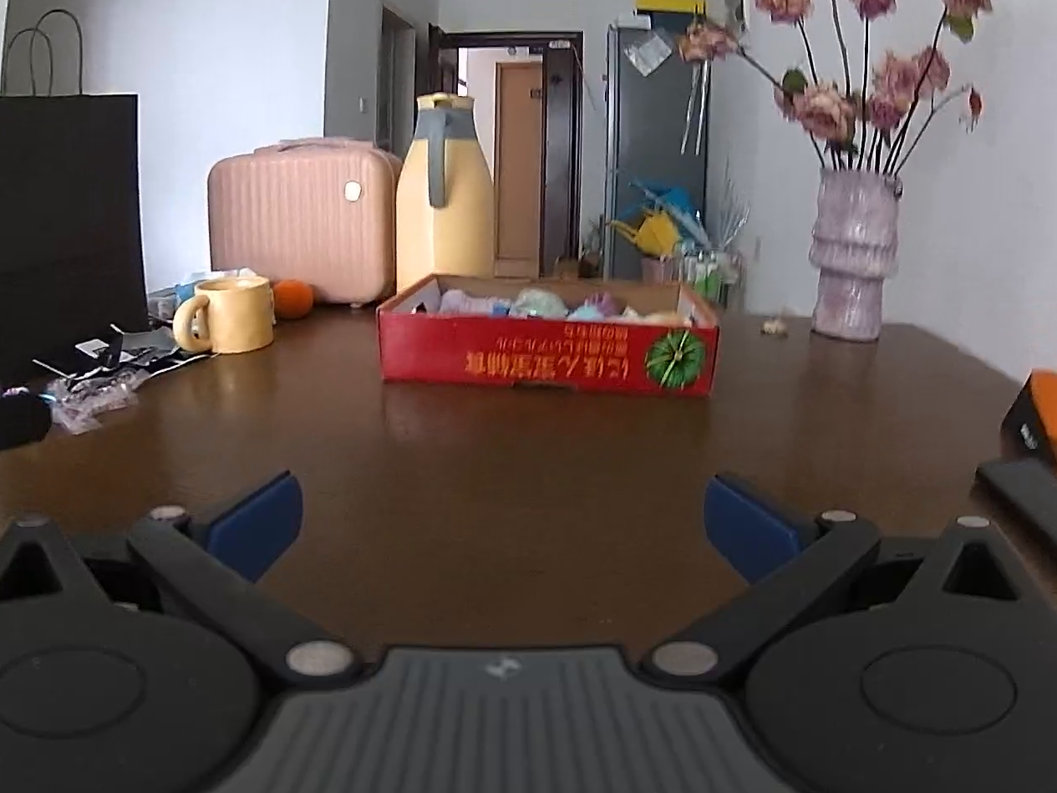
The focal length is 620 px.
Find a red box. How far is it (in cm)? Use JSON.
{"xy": [627, 358], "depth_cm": 57.5}
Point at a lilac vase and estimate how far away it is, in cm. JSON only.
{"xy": [854, 249], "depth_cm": 76.3}
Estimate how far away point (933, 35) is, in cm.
78.5
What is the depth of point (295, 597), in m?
0.285
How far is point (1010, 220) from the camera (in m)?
0.631
